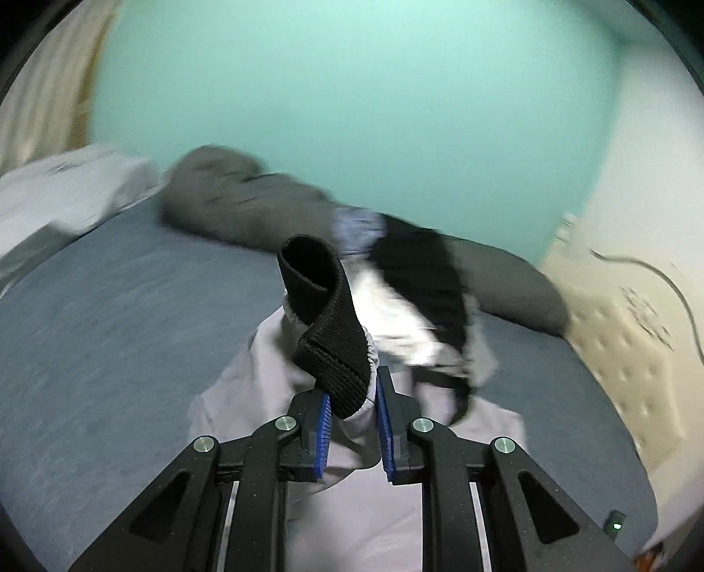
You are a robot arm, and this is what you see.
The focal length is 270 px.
How much more depth does point (523, 176) have than point (398, 496)? Use cm. Number only. Answer: 72.4
How much more depth does point (137, 412) have than point (507, 479)? Use cm. Number only. Answer: 22.9
How much more depth does point (468, 186) have than point (381, 525)? Use cm. Number only. Answer: 81.2
